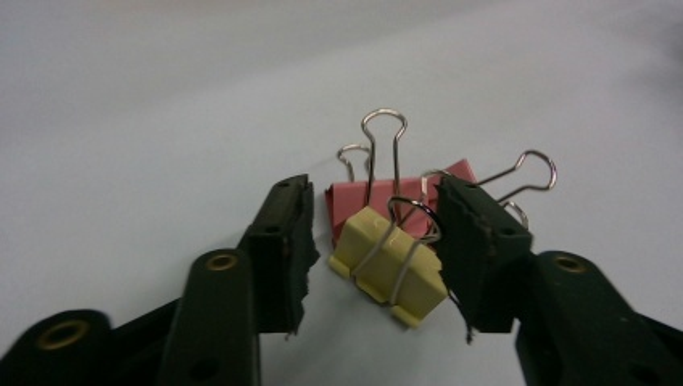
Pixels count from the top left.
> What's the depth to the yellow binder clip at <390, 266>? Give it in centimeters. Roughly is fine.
About 13 centimeters
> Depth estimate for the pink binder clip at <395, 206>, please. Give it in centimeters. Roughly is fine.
About 14 centimeters
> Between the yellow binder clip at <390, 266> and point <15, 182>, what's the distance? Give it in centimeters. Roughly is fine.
About 15 centimeters
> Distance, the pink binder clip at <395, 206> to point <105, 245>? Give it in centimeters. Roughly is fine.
About 11 centimeters
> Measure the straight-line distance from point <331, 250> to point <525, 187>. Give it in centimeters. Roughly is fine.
About 11 centimeters
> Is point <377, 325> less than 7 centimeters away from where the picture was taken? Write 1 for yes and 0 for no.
0
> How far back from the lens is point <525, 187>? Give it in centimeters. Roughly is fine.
About 18 centimeters
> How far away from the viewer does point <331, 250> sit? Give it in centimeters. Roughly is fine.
About 15 centimeters
